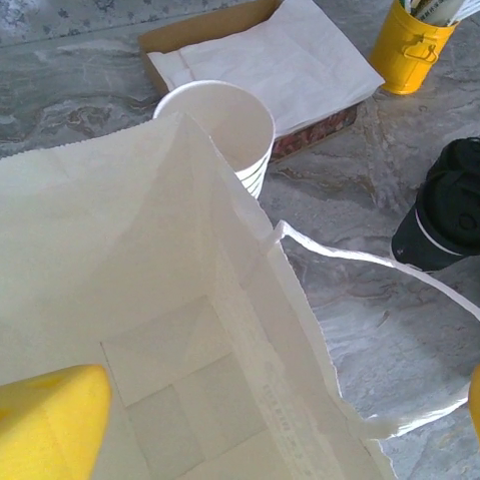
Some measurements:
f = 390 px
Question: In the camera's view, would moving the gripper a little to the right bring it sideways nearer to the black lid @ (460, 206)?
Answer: Yes

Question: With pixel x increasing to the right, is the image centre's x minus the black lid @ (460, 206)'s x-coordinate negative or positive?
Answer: Negative

